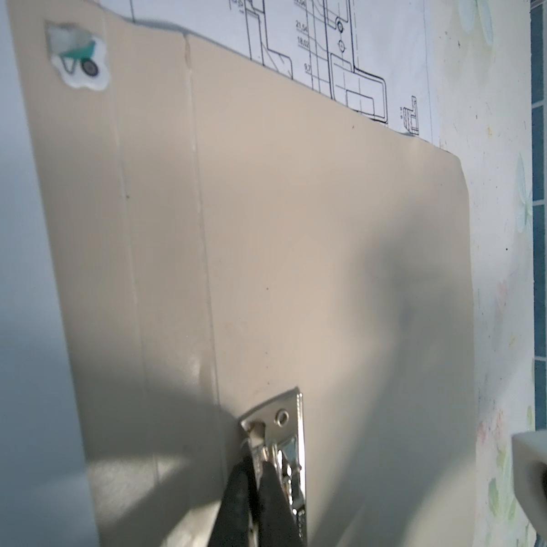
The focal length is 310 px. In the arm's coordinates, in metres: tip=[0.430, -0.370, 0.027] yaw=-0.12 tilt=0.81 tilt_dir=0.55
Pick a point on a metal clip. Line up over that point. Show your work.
Metal clip: at (286, 426)
Going straight down, the gripper lands at: (226, 459)
Gap right in the picture ≈ 0.025 m
Gap up in the picture ≈ 0.005 m
Picture right, in the arm's axes = (cos(yaw), sin(yaw)) = (cos(-0.12), sin(-0.12)) = (0.993, -0.120)
Picture up, in the arm's axes = (-sin(yaw), cos(yaw)) = (0.120, 0.993)
Move = gap right × picture right + gap up × picture up = 0.025 × (0.993, -0.120) + 0.005 × (0.120, 0.993) = (0.025, 0.002) m
Goal = tip + move = (0.430, -0.370) + (0.025, 0.002) = (0.455, -0.368) m
Length of the move = √(0.025² + 0.002²) = 0.025 m
Lined up before the move (within 0.02 m)? 0.025 ≥ 0.02, so no
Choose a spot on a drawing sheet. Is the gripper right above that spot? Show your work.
Drawing sheet: at (346, 47)
Going straight down, the gripper lands at: (226, 459)
Gap right in the picture ≈ 0.056 m
Gap up in the picture ≈ 0.151 m
Picture right, in the arm's axes = (cos(yaw), sin(yaw)) = (cos(-0.12), sin(-0.12)) = (0.993, -0.120)
Picture up, in the arm's axes = (-sin(yaw), cos(yaw)) = (0.120, 0.993)
Move = gap right × picture right + gap up × picture up = 0.056 × (0.993, -0.120) + 0.151 × (0.120, 0.993) = (0.074, 0.143) m
Goal = tip + move = (0.430, -0.370) + (0.074, 0.143) = (0.504, -0.227) m
Length of the move = √(0.074² + 0.143²) = 0.161 m
Lined up (within 0.02 m)? 0.161 ≥ 0.02, so no
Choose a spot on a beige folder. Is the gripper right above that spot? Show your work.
Beige folder: at (298, 237)
Going straight down, the gripper lands at: (226, 459)
Gap right in the picture ≈ 0.027 m
Gap up in the picture ≈ 0.071 m
Picture right, in the arm's axes = (cos(yaw), sin(yaw)) = (cos(-0.12), sin(-0.12)) = (0.993, -0.120)
Picture up, in the arm's axes = (-sin(yaw), cos(yaw)) = (0.120, 0.993)
Move = gap right × picture right + gap up × picture up = 0.027 × (0.993, -0.120) + 0.071 × (0.120, 0.993) = (0.035, 0.067) m
Goal = tip + move = (0.430, -0.370) + (0.035, 0.067) = (0.465, -0.303) m
Length of the move = √(0.035² + 0.067²) = 0.076 m
Lined up (within 0.02 m)? 0.076 ≥ 0.02, so no
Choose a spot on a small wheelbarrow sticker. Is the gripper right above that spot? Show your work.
Small wheelbarrow sticker: at (78, 57)
Going straight down, the gripper lands at: (226, 459)
Gap right in the picture ≈ -0.045 m
Gap up in the picture ≈ 0.102 m
Picture right, in the arm's axes = (cos(yaw), sin(yaw)) = (cos(-0.12), sin(-0.12)) = (0.993, -0.120)
Picture up, in the arm's axes = (-sin(yaw), cos(yaw)) = (0.120, 0.993)
Move = gap right × picture right + gap up × picture up = -0.045 × (0.993, -0.120) + 0.102 × (0.120, 0.993) = (-0.032, 0.107) m
Goal = tip + move = (0.430, -0.370) + (-0.032, 0.107) = (0.398, -0.263) m
Length of the move = √((-0.032)² + 0.107²) = 0.112 m
Lined up (within 0.02 m)? 0.112 ≥ 0.02, so no
